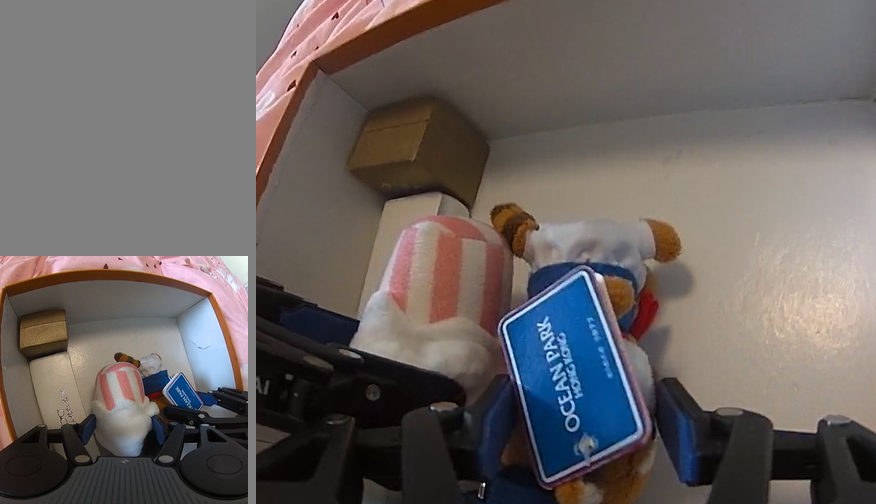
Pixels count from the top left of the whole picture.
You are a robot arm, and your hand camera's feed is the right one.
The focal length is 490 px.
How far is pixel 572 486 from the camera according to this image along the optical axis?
0.389 feet

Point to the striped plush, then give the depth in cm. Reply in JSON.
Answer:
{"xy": [446, 268], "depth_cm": 19.1}

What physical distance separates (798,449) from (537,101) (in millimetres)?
233

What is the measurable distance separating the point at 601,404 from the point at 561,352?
0.02 meters

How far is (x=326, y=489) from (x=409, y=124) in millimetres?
240

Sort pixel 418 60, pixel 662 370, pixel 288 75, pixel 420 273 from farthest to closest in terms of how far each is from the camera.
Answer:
1. pixel 288 75
2. pixel 418 60
3. pixel 662 370
4. pixel 420 273

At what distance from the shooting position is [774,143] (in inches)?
8.91

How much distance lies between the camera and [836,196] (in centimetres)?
20.2

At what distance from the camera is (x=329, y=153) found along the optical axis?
268 mm

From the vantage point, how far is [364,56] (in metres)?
0.24

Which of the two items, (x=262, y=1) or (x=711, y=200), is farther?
(x=262, y=1)

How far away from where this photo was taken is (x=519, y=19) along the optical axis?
211 millimetres

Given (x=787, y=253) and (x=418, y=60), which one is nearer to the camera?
(x=787, y=253)

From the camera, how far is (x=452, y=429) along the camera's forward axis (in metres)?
0.10

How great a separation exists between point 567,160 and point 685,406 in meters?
0.20

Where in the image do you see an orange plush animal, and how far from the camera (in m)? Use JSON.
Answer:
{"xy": [594, 248], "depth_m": 0.177}

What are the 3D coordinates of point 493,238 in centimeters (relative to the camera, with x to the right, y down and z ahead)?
(-3.0, -0.6, 20.8)

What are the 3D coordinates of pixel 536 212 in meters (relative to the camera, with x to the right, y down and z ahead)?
(-0.017, -0.022, 0.276)

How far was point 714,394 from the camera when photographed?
195mm
